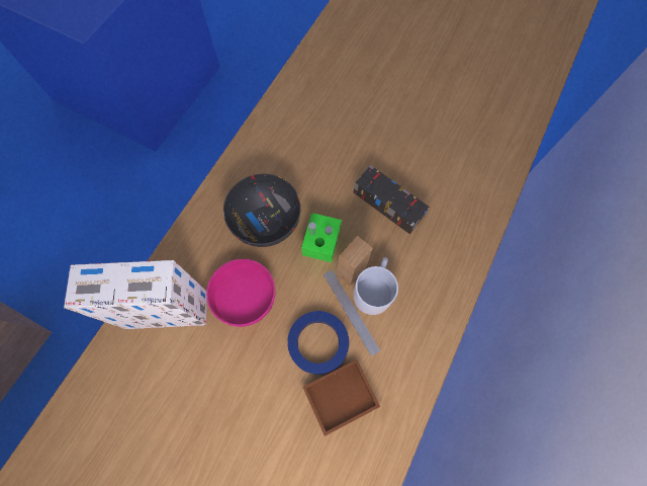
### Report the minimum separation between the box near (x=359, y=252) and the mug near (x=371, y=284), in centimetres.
0.7 centimetres

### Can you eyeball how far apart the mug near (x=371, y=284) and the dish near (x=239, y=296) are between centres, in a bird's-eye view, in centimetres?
24.9 centimetres

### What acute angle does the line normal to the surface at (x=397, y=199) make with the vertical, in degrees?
0 deg

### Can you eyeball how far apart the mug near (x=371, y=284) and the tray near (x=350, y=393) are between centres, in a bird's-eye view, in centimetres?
19.5 centimetres

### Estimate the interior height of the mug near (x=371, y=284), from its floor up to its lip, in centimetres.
6.3 centimetres

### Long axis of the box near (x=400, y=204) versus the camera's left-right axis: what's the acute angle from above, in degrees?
40 deg

